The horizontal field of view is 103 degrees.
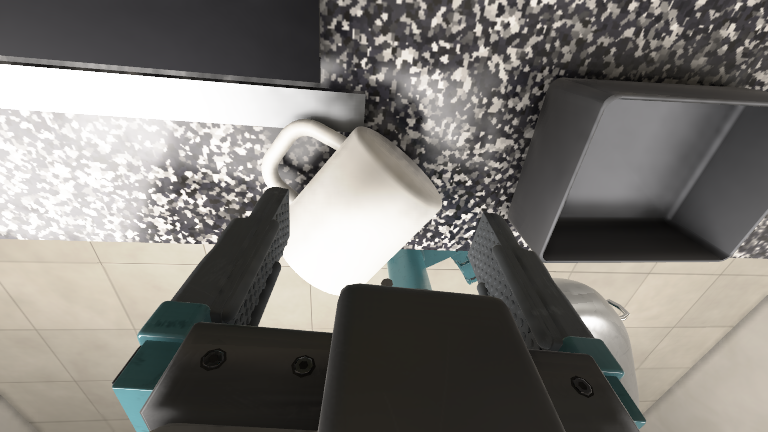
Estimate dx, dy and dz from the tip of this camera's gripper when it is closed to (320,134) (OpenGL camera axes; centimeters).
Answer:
(-4.1, 5.7, -4.2)

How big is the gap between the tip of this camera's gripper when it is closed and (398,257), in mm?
808

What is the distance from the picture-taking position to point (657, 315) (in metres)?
1.884

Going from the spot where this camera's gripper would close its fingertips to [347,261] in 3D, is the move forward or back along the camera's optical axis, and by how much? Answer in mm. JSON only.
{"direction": "forward", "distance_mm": 32}

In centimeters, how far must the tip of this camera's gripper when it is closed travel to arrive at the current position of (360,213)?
2.4

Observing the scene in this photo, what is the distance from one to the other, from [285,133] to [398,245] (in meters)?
0.105

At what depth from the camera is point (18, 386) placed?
1771mm

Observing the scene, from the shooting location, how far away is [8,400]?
183.2 centimetres

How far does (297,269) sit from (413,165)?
0.347 ft

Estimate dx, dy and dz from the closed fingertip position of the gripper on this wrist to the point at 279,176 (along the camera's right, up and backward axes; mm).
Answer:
(-75, 32, -64)

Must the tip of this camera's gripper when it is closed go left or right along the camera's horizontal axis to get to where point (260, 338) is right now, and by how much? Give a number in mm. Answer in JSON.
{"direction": "left", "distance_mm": 27}

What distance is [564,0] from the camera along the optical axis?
193 millimetres

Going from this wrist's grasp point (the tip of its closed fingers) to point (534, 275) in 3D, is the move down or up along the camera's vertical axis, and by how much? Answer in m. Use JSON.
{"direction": "down", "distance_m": 0.018}

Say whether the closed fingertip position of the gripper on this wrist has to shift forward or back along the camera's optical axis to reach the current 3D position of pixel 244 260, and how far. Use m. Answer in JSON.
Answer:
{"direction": "back", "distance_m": 0.057}

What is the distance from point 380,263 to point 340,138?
8.6 cm

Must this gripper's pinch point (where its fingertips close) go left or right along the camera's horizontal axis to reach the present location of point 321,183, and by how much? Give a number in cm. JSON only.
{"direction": "left", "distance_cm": 3.8}

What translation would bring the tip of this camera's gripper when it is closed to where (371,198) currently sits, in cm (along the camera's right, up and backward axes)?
(-0.7, 1.4, -1.5)

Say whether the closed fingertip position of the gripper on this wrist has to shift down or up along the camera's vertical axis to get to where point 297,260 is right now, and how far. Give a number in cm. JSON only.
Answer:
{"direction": "down", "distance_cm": 2.4}

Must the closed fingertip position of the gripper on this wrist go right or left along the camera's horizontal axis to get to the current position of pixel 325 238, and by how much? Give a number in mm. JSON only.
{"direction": "left", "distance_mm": 35}

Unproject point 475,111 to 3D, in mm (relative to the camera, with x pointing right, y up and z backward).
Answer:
(67, 76, -226)
